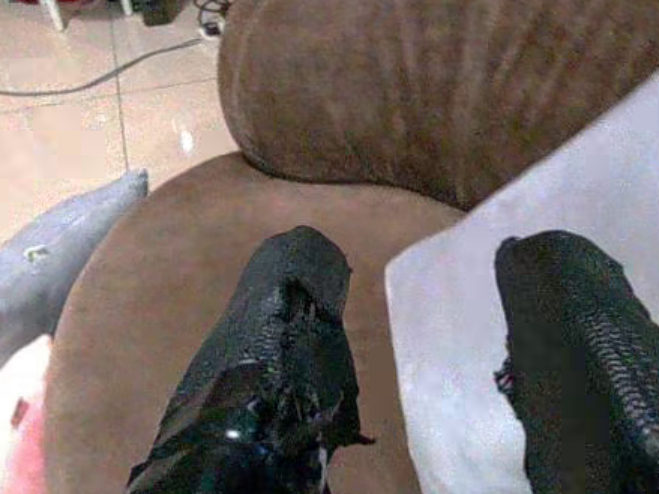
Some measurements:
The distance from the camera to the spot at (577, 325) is 71 mm.
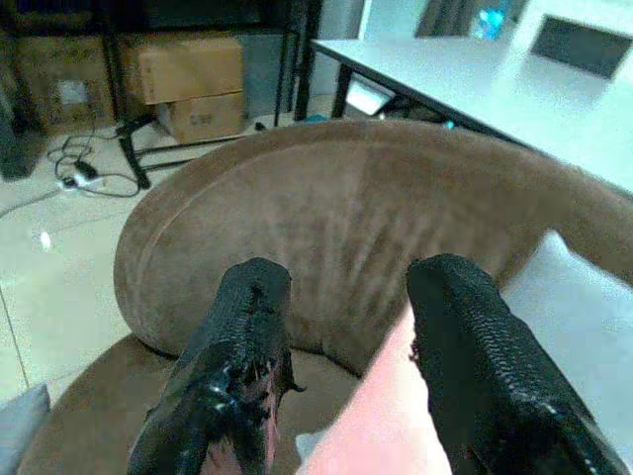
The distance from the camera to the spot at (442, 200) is 526 mm.
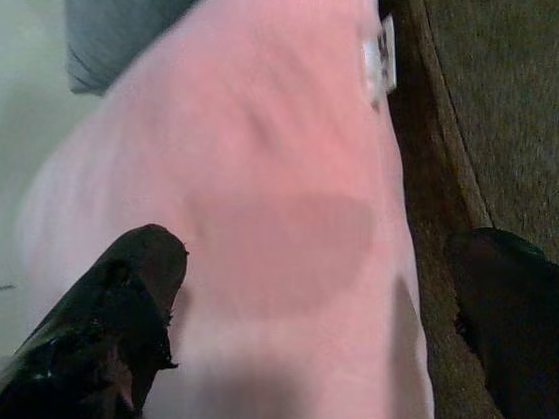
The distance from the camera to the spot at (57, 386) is 61 mm.
